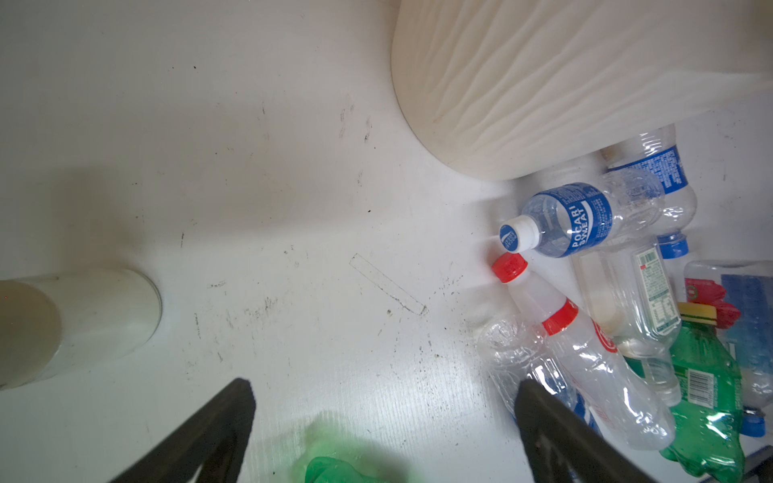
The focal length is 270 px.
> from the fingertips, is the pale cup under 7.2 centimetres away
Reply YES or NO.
NO
